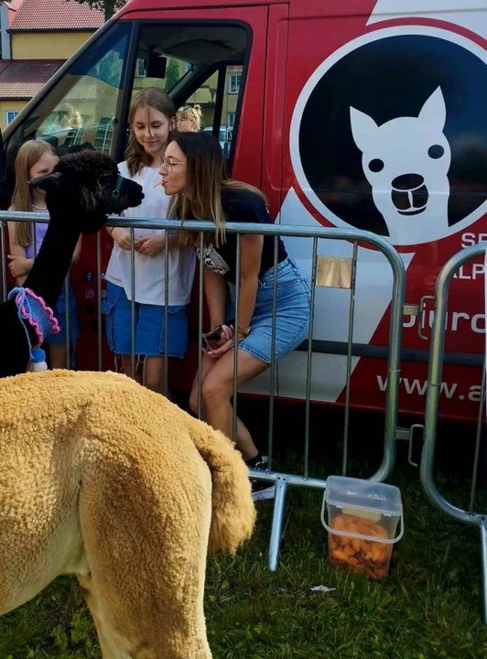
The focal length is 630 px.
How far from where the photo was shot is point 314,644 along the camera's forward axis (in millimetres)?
2326

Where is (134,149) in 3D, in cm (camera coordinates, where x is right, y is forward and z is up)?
(-57, 327, 93)

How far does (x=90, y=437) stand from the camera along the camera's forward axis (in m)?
1.38

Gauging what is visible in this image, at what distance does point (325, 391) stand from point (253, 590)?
1106mm

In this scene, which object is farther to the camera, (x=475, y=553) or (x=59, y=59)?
(x=59, y=59)

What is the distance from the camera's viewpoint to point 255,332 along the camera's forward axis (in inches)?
118

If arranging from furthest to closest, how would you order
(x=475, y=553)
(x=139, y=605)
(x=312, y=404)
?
(x=312, y=404) → (x=475, y=553) → (x=139, y=605)

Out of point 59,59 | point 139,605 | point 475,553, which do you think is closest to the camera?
point 139,605

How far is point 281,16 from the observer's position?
10.1ft

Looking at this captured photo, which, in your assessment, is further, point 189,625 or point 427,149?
point 427,149

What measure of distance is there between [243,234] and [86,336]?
49.3 inches

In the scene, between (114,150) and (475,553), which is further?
(114,150)

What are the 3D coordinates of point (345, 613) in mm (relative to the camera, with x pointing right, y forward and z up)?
(398, 2467, -1109)

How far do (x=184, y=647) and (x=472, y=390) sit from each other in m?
2.14

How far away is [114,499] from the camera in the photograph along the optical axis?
4.53 feet

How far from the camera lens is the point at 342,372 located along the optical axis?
3273 millimetres

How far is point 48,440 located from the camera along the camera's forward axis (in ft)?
4.46

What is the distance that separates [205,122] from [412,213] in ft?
4.97

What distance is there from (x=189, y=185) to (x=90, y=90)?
3.62 ft

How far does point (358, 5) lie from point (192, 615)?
2.72 metres

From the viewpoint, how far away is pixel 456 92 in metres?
2.92

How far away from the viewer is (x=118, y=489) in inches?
54.4

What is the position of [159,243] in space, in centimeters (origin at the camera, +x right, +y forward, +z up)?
(-41, 309, 42)
